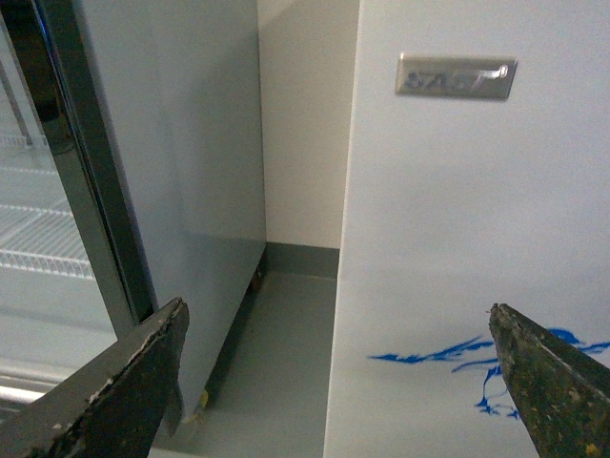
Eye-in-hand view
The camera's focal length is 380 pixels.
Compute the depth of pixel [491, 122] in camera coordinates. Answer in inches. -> 8.4in
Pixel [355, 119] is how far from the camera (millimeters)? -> 223mm
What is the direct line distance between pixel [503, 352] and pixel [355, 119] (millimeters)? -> 162mm
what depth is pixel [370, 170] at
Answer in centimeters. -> 23.9cm
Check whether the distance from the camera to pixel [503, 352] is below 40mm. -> no
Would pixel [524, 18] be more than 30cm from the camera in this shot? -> no
